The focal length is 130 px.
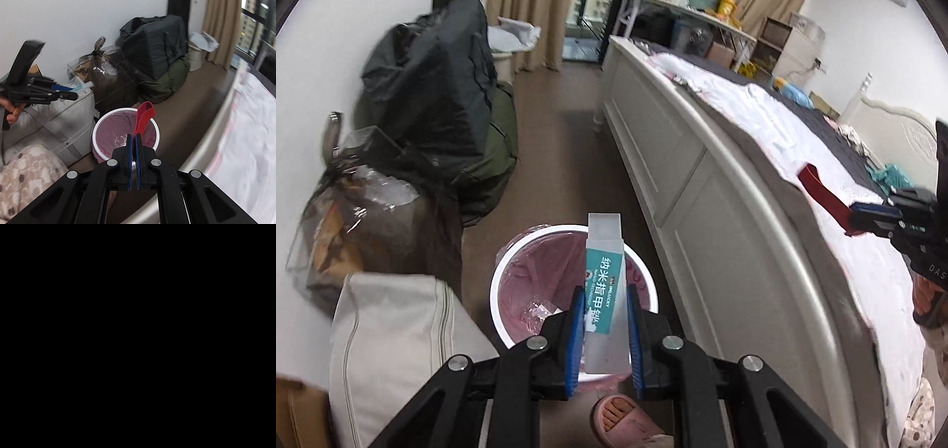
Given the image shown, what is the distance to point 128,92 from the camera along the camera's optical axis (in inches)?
31.17

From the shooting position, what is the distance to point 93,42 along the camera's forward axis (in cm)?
62.5

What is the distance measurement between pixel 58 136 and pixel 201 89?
4.058ft

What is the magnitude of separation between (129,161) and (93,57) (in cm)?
64.3

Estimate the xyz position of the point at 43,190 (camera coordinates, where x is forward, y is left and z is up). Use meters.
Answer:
(0.171, 0.193, -0.167)

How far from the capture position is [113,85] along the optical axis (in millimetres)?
658

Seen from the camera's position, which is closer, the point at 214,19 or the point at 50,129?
the point at 50,129

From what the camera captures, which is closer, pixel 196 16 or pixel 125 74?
pixel 125 74

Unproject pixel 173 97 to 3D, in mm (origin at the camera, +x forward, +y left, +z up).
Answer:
(1044, -296, 125)

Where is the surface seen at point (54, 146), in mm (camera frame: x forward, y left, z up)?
(387, 310, -131)

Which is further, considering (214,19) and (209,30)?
(209,30)

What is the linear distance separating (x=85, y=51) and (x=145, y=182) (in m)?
0.744

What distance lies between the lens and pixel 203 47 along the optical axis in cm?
111.4

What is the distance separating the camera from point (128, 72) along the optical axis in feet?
2.405

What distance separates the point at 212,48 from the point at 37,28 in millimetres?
1506

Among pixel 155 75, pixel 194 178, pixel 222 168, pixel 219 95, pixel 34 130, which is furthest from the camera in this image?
pixel 219 95

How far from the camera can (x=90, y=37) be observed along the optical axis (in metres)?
0.590

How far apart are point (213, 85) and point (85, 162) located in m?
1.409

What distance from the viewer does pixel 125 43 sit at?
64.4cm

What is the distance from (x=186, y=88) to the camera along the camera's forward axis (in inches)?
44.87

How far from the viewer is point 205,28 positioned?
139.6cm

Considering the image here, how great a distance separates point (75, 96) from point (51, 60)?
0.475 metres

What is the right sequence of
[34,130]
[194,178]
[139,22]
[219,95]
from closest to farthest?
[194,178], [34,130], [139,22], [219,95]
